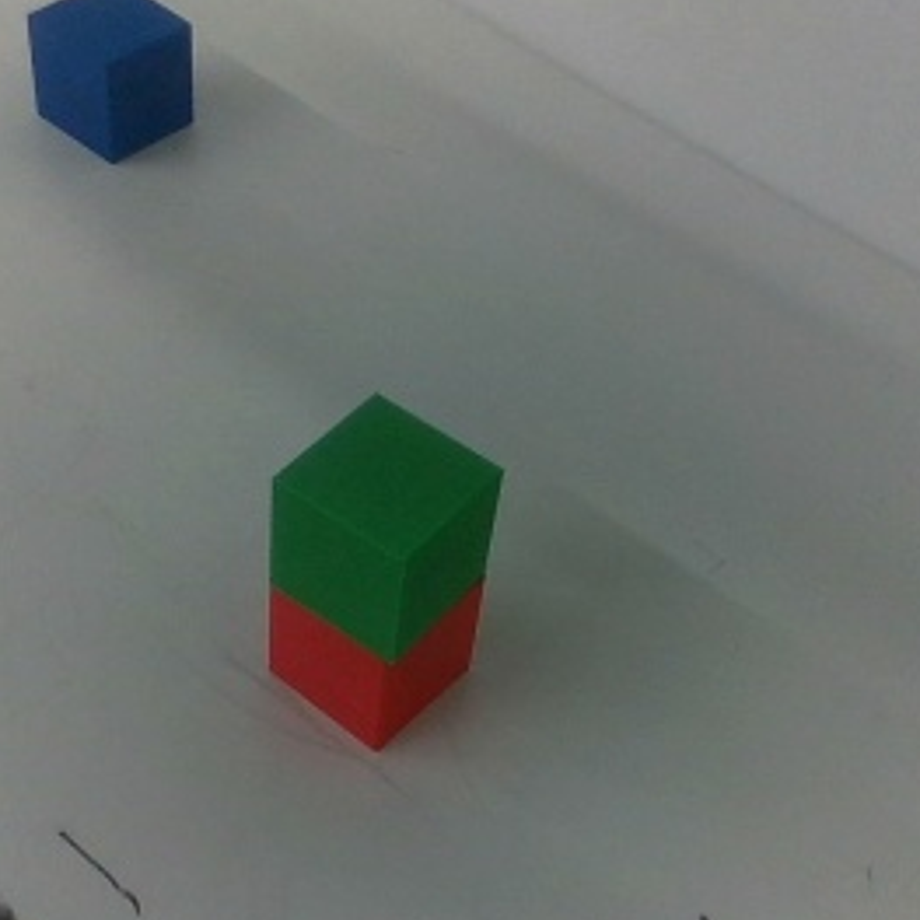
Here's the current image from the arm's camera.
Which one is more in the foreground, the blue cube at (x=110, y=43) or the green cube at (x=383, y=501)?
the green cube
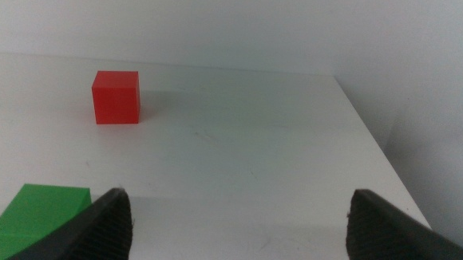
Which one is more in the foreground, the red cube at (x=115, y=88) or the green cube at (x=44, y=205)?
the green cube
